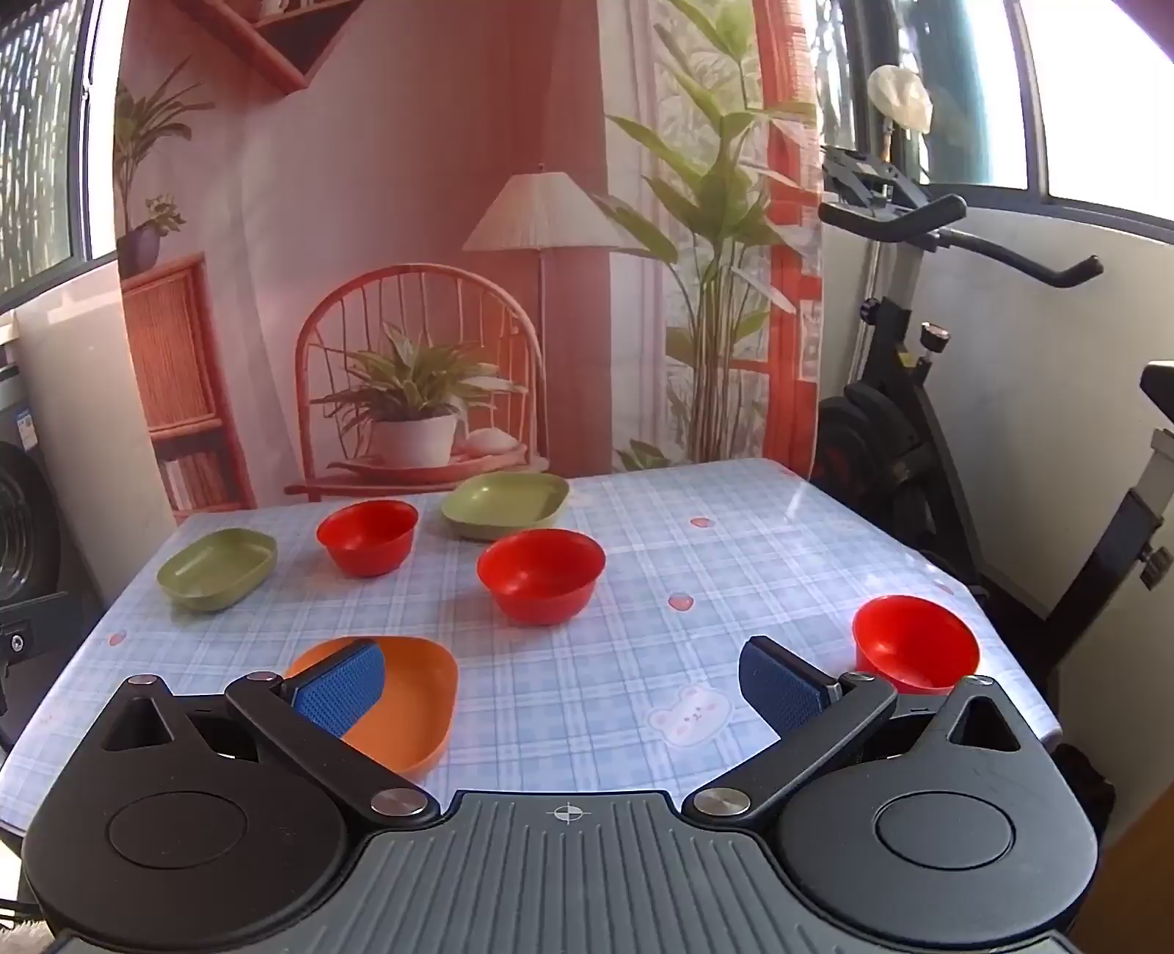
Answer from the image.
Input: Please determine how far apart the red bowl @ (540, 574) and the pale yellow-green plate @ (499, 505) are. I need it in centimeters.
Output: 19.0 centimeters
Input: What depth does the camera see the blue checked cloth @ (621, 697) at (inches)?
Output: 16.4 inches
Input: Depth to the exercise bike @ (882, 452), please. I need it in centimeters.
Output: 89.4 centimeters
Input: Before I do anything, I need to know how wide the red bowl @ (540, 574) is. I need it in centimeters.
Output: 11.3 centimeters
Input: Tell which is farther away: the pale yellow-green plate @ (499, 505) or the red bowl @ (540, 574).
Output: the pale yellow-green plate
